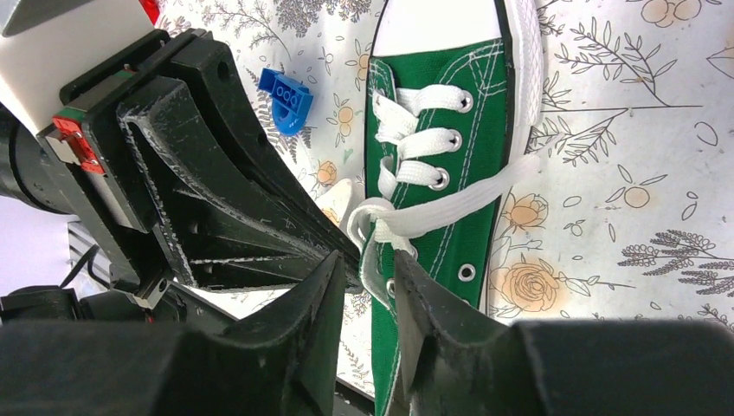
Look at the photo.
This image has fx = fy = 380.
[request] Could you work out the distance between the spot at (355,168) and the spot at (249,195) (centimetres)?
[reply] about 11.8 centimetres
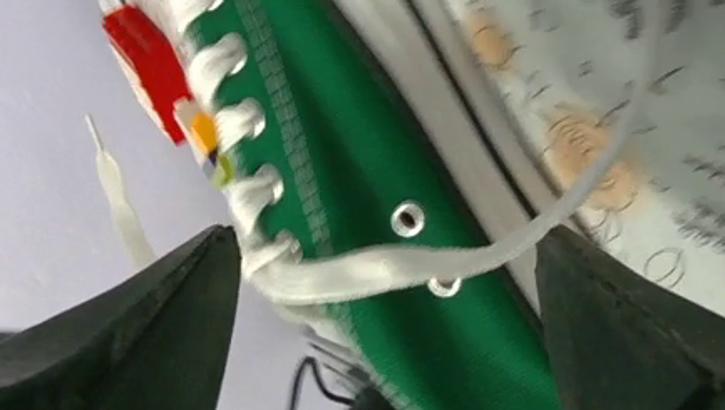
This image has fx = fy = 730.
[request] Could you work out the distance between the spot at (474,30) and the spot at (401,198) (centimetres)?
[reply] about 4.6 centimetres
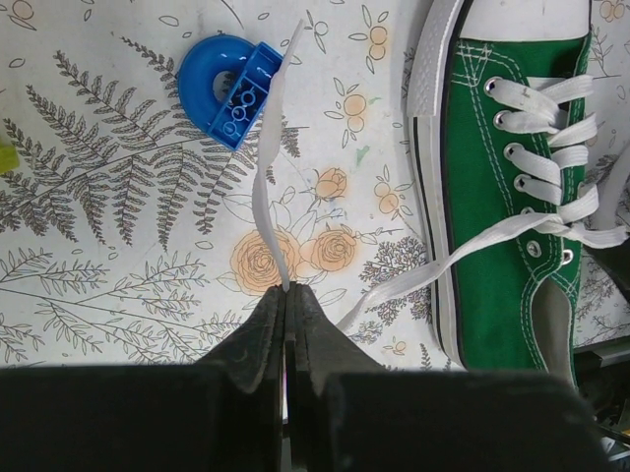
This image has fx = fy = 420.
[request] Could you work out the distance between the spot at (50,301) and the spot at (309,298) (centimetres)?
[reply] about 16.0 centimetres
